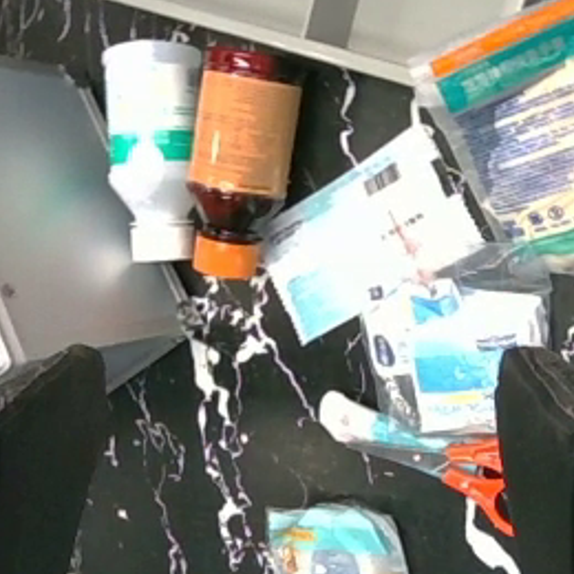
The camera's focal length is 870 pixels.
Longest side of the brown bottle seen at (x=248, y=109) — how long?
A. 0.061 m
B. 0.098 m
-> B
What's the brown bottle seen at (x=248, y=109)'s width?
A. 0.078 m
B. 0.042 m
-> B
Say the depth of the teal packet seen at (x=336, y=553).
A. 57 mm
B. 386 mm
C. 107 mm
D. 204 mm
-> B
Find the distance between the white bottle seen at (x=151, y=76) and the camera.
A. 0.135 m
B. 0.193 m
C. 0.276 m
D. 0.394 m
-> D
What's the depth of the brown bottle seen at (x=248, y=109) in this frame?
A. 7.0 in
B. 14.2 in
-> B
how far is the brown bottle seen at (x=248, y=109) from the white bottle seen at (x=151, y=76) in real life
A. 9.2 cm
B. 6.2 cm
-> B
